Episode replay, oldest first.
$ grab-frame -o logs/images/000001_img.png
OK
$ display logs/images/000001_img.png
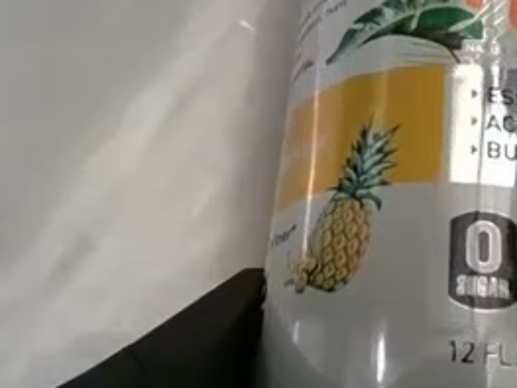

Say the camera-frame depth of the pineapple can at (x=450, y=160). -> 81 mm.
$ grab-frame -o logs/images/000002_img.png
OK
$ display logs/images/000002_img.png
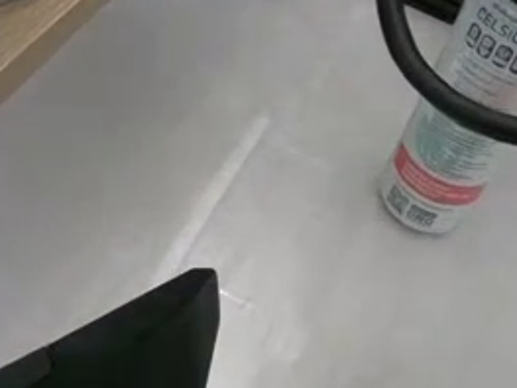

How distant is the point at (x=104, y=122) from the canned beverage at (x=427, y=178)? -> 190 mm.
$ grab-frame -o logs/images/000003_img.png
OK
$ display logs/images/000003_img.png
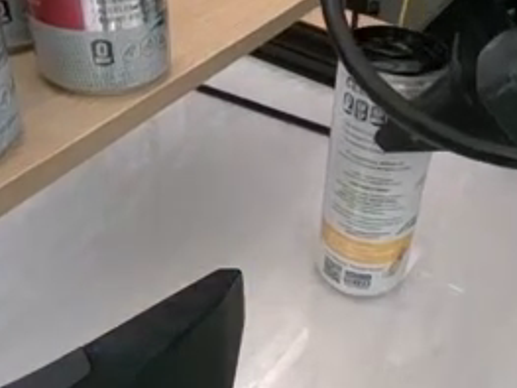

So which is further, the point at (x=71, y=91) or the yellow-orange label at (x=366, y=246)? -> The yellow-orange label at (x=366, y=246).
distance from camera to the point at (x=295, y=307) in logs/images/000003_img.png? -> 393 mm.
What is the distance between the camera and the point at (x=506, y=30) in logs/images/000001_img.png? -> 86 mm.
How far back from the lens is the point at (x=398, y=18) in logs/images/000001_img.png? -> 91 mm.
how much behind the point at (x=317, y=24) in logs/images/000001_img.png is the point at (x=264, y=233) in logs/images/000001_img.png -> 32 mm.
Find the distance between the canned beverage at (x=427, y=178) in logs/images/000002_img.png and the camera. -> 339 mm.
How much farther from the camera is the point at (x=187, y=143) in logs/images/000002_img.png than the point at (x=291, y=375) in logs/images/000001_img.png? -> 309 mm.
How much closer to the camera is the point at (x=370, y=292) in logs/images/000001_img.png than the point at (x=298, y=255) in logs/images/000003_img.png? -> 350 mm.
